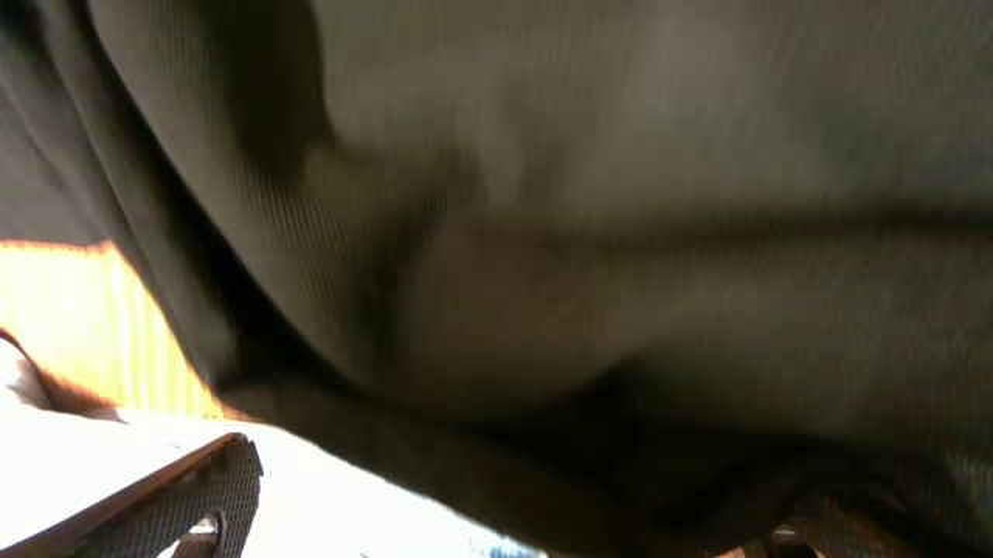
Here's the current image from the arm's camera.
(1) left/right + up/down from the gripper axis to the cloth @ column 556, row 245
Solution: Right 13mm, up 35mm
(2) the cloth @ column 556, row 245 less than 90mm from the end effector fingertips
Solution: Yep
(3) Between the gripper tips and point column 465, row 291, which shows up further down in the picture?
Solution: The gripper tips
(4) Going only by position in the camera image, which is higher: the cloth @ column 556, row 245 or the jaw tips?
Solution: The cloth @ column 556, row 245
